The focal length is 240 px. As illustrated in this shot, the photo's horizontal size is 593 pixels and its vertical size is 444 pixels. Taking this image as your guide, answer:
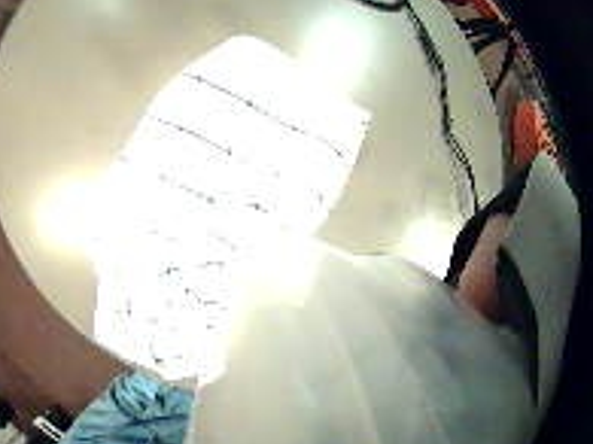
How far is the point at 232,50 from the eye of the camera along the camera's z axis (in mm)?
213

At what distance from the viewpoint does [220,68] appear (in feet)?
0.687

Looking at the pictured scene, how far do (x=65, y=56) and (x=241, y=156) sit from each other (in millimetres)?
288

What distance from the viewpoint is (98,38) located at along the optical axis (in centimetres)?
18.4

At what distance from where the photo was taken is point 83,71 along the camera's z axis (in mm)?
185

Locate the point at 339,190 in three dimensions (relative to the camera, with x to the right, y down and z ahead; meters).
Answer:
(0.048, -0.035, 0.279)

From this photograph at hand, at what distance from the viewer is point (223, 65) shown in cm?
21.0

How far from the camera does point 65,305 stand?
0.212 metres

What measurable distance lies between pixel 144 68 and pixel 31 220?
27.0 centimetres

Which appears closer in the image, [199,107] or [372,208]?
[199,107]

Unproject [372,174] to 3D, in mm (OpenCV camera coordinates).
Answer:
(91, -54, 291)

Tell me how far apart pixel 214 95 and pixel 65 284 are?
0.324 meters

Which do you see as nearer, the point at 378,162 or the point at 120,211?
the point at 120,211

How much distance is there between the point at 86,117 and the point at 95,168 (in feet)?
0.235

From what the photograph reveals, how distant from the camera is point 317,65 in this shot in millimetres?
261

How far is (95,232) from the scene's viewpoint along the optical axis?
0.702 feet

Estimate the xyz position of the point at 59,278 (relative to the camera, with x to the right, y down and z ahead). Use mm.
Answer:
(-321, 78, 206)

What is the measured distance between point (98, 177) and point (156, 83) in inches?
5.33

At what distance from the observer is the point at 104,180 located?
210 millimetres

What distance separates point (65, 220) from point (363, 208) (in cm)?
37.7
